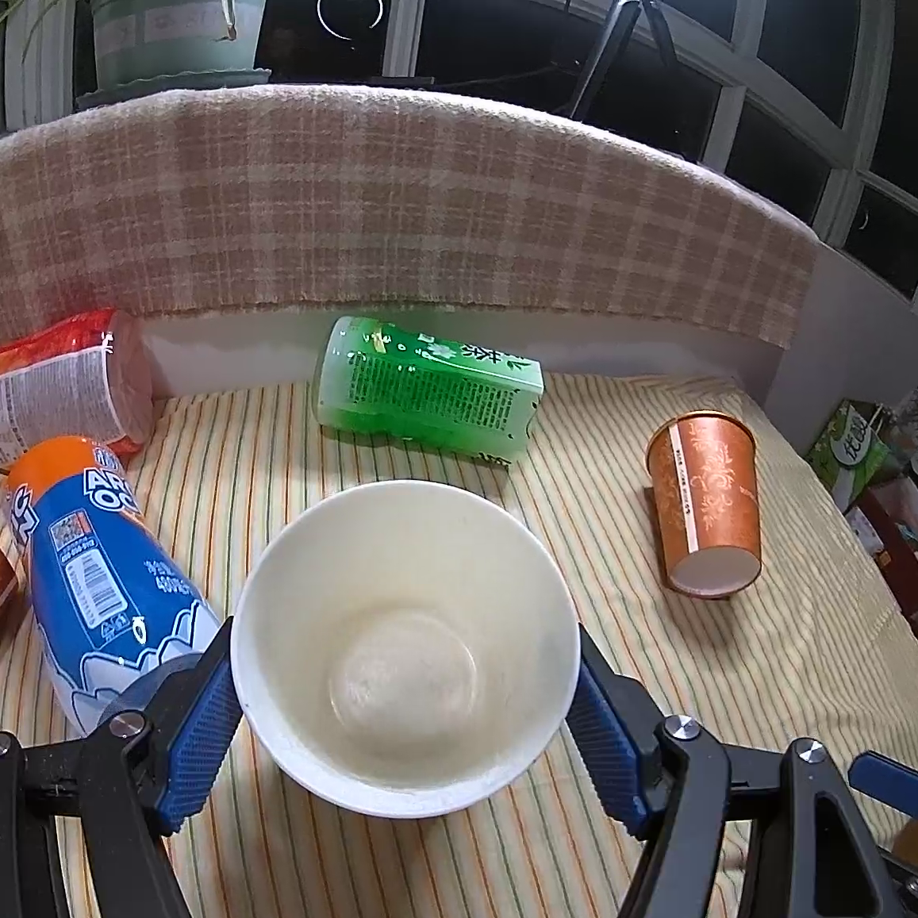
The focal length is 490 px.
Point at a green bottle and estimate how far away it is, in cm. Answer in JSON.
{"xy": [426, 389], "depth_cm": 24.8}
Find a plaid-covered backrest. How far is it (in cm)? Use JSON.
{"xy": [318, 213], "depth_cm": 22.9}
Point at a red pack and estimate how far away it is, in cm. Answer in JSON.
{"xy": [56, 389], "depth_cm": 19.4}
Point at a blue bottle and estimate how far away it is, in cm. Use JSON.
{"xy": [97, 572], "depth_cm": 13.4}
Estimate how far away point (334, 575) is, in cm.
12.5
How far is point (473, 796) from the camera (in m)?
0.080
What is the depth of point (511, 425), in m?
0.250
